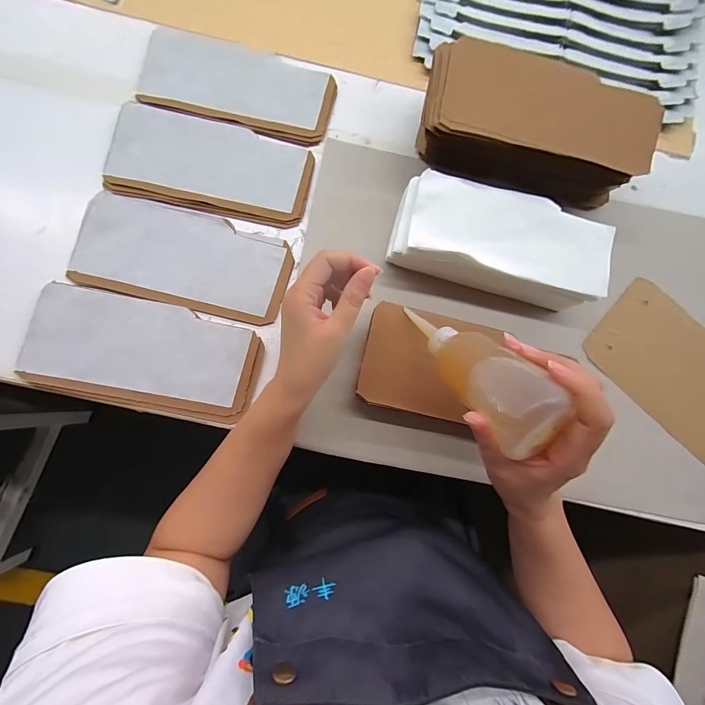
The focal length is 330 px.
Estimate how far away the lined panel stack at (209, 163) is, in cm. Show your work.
Endpoints: (111, 144), (309, 189)
True size ~ 23.4 cm
Size in the image = sqrt((309 - 111)**2 + (189 - 144)**2) = 203 px
Distance = focal length * true size / size in the image = 330 * 23.4 / 203 = 38.0 cm
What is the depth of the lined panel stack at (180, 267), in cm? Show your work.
Endpoints: (77, 234), (287, 283)
True size ~ 23.8 cm
Size in the image = sqrt((287 - 77)**2 + (283 - 234)**2) = 216 px
Distance = focal length * true size / size in the image = 330 * 23.8 / 216 = 36.4 cm
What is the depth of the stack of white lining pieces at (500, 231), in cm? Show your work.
Endpoints: (397, 210), (609, 272)
True size ~ 24.6 cm
Size in the image = sqrt((609 - 397)**2 + (272 - 210)**2) = 221 px
Distance = focal length * true size / size in the image = 330 * 24.6 / 221 = 36.7 cm
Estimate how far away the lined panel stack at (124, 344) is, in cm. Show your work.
Endpoints: (28, 330), (257, 377)
True size ~ 24.4 cm
Size in the image = sqrt((257 - 28)**2 + (377 - 330)**2) = 234 px
Distance = focal length * true size / size in the image = 330 * 24.4 / 234 = 34.4 cm
